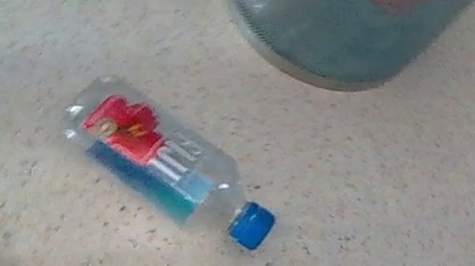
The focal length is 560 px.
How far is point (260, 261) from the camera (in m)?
0.42
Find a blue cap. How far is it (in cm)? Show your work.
Location: (255, 221)
Edge pixels: (240, 242), (264, 209)
Span in pixels = √((264 - 240)² + (242 - 209)²) = 41 px
Real span ≈ 2.8 cm
Depth = focal length × real span / span in pixels = 560 × 2.8 / 41 = 38.2 cm
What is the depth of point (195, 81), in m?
0.48
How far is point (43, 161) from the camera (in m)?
0.39
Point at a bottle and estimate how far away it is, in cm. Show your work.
Location: (123, 130)
Edge pixels: (77, 96), (266, 235)
Span in pixels = √((266 - 77)² + (235 - 96)²) = 235 px
Real span ≈ 16.3 cm
Depth = focal length × real span / span in pixels = 560 × 16.3 / 235 = 38.8 cm
